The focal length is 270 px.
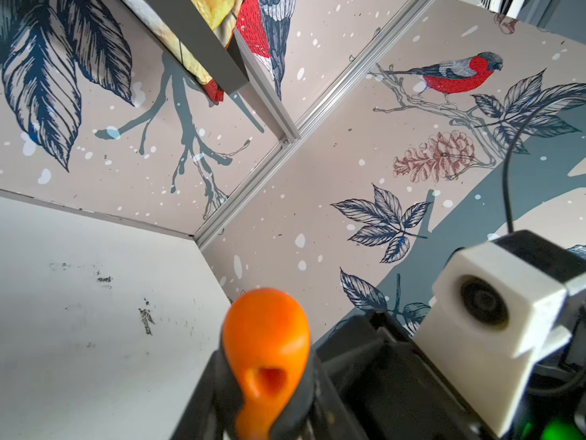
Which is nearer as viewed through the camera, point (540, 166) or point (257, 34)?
point (257, 34)

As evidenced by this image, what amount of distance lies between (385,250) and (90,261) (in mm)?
606

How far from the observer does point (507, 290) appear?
0.376 ft

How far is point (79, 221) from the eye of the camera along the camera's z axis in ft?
1.481

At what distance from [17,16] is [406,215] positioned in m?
0.751

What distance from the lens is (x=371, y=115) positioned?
0.747 metres

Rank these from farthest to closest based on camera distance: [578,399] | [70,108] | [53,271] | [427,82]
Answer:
[427,82]
[70,108]
[53,271]
[578,399]

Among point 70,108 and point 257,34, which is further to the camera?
point 257,34

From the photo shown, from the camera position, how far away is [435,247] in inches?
25.51

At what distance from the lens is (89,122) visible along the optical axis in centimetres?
42.2

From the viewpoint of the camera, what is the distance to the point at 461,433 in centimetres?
13.2

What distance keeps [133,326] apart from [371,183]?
59.1cm

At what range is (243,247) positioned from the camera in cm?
80.3

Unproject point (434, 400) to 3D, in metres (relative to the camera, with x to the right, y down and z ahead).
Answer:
(0.065, 0.079, 0.142)

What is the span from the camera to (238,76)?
0.366 meters

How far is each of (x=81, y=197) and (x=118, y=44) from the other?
0.281 metres

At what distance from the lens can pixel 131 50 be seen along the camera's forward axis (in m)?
0.398

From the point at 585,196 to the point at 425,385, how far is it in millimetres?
666

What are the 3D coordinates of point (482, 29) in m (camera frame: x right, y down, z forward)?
(0.452, -0.431, 0.695)

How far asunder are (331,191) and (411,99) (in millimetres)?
292

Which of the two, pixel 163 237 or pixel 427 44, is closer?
pixel 163 237

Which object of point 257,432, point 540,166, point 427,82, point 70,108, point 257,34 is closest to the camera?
point 257,432

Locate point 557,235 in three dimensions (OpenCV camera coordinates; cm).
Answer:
(50.0, 2.5, 58.9)
